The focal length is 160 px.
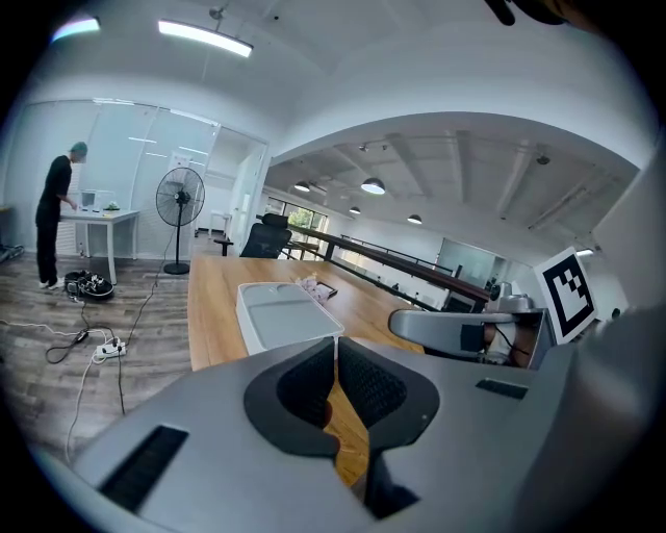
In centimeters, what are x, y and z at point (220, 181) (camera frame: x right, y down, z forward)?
(-311.1, -227.3, 342.8)

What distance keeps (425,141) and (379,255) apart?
335.6 centimetres

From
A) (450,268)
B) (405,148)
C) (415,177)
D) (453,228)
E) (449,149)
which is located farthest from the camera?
(450,268)

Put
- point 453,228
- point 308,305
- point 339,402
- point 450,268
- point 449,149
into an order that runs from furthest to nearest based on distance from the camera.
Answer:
point 450,268, point 453,228, point 449,149, point 308,305, point 339,402

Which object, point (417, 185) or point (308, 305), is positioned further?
point (417, 185)

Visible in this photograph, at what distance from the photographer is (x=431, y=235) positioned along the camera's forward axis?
505.4 centimetres

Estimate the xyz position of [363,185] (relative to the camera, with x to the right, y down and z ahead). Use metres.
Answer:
(0.628, -1.694, 3.119)

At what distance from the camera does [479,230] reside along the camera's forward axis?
13.391 ft

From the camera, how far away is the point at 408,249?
5.52m

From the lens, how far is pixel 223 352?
0.896ft

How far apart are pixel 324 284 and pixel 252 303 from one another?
48.3 centimetres

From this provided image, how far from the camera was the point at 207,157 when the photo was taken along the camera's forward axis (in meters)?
1.87

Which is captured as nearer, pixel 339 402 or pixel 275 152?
pixel 339 402

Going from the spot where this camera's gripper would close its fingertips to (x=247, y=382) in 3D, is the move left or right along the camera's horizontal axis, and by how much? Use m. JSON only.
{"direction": "left", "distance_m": 0.045}

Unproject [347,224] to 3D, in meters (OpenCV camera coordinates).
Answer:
(0.524, -1.672, 6.319)

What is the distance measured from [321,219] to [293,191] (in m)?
1.50

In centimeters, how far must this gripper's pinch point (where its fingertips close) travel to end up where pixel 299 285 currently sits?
46.0

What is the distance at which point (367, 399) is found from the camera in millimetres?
72

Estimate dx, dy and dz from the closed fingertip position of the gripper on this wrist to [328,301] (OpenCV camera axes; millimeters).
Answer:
(-34, 104, 556)

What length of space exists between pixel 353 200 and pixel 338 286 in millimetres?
5978

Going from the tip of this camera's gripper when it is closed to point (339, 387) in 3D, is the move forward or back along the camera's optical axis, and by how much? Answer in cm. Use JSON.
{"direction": "forward", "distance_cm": 17.4}

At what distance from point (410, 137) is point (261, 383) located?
4.17m

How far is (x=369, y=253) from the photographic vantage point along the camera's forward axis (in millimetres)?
1233

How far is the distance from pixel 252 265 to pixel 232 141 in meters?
3.14

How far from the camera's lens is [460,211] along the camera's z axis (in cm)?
436.3

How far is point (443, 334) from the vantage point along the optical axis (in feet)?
0.32

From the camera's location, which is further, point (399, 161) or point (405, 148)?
point (399, 161)
